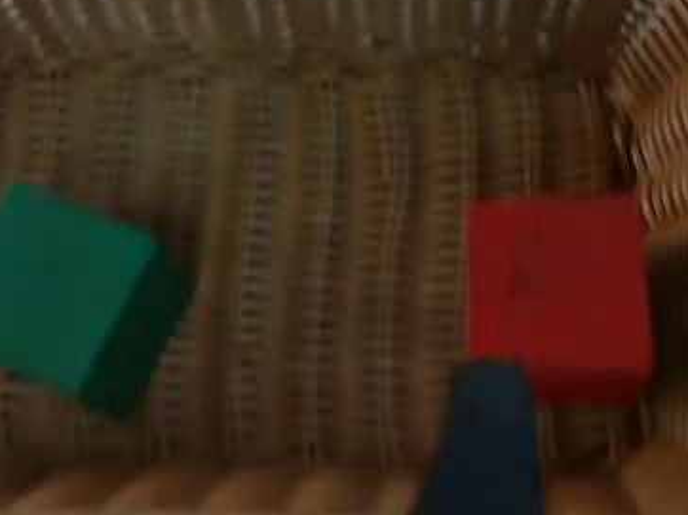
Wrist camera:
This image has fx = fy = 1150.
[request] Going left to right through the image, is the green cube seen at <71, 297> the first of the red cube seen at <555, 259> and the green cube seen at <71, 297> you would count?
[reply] yes
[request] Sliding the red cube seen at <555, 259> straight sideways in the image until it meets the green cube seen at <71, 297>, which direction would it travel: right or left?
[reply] left
